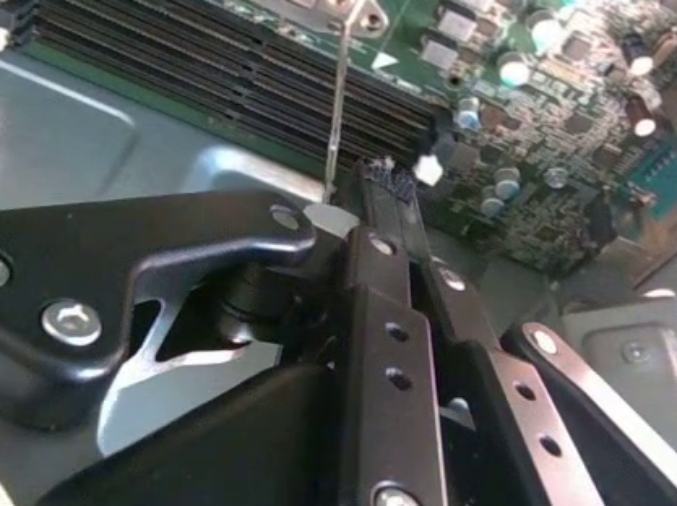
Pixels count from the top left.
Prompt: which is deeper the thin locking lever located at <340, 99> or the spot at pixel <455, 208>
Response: The spot at pixel <455, 208>

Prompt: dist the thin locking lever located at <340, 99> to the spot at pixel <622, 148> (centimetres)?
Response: 9.5 cm

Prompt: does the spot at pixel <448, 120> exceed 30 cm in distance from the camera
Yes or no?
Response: No

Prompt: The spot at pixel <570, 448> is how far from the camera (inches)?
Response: 3.4 in

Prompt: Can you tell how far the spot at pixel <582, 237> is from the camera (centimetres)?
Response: 24.0 cm

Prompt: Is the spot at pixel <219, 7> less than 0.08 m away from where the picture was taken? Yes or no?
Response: No

